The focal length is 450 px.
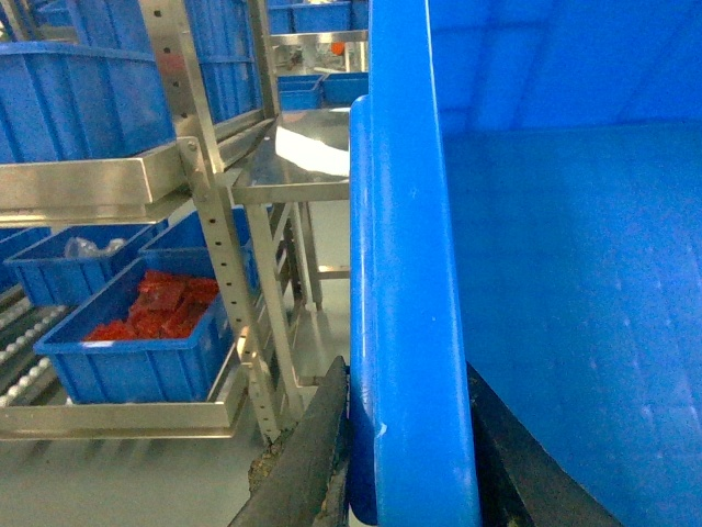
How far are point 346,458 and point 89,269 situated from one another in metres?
1.628

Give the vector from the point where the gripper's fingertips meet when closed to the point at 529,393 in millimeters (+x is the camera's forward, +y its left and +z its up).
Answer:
(129, -77, -39)

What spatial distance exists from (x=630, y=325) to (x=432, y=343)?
0.212 metres

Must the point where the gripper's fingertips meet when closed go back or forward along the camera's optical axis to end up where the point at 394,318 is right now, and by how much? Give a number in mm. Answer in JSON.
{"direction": "back", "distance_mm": 23}

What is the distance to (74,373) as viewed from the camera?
0.997 metres

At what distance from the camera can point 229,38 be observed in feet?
3.759

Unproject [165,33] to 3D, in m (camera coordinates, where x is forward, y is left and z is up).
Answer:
(0.684, 0.304, 0.372)

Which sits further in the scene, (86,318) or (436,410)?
(86,318)

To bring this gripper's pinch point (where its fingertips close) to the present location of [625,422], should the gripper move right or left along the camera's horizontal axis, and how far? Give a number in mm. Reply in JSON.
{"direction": "right", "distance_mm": 121}

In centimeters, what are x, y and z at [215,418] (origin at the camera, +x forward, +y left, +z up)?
(101.1, 33.3, -33.0)

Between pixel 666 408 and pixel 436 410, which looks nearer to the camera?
pixel 436 410

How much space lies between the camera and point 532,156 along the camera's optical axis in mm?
283

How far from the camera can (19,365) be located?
1.208 meters

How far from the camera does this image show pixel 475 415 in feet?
0.271

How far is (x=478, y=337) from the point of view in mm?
237

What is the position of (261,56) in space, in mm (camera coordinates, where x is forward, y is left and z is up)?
(1278, 290, 626)

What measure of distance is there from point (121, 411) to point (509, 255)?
1032 mm

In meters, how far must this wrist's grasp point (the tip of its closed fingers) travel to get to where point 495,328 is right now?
0.155

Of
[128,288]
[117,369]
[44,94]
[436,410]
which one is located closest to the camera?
[436,410]

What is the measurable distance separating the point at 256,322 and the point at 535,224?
867mm

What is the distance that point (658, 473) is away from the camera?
208 mm

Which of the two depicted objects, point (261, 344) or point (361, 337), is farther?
point (261, 344)

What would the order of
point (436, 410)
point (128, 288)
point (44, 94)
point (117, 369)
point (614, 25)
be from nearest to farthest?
point (436, 410), point (614, 25), point (44, 94), point (117, 369), point (128, 288)

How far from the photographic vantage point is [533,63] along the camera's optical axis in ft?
0.752

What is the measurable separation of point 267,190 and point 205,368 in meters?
0.432

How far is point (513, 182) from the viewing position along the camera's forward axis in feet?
0.918

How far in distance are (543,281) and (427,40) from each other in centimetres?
18.0
